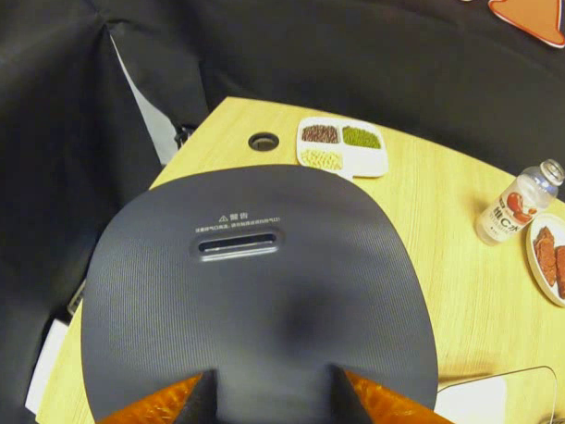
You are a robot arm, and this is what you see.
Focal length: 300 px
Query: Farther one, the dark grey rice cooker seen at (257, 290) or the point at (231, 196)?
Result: The point at (231, 196) is the farther one.
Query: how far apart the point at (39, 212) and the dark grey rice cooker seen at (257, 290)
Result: That's roughly 81.1 cm.
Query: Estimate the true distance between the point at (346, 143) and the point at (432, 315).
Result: Looks like 35.4 cm.
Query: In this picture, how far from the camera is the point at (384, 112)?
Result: 61.3 cm from the camera.
